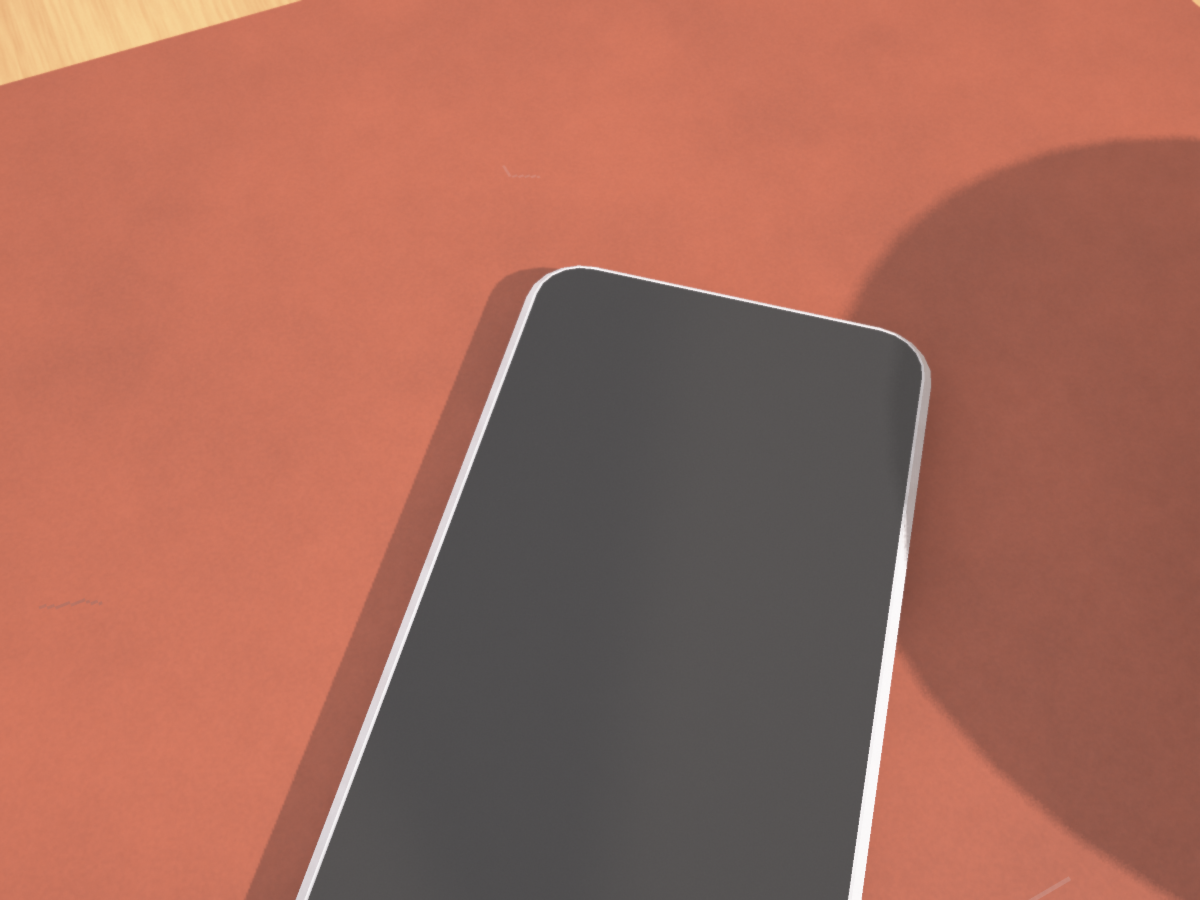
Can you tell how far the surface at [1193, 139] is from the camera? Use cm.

25.0 cm

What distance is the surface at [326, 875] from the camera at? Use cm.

15.8 cm

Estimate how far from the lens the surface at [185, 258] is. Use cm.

22.6 cm

